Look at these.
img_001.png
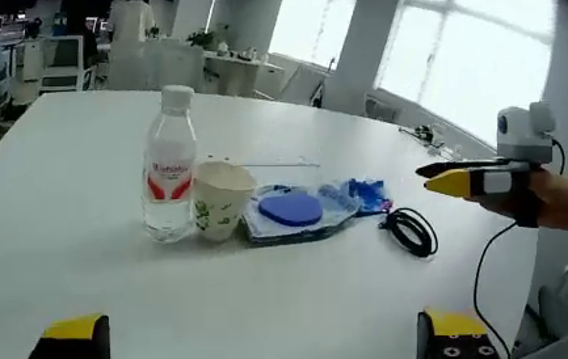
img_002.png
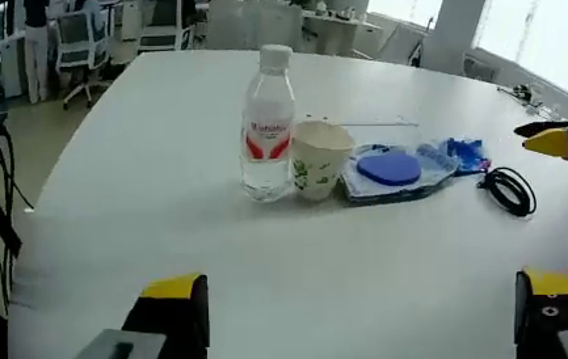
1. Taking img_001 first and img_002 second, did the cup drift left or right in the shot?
Right.
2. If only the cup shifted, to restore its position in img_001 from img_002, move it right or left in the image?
Left.
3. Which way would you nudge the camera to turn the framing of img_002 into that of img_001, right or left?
Right.
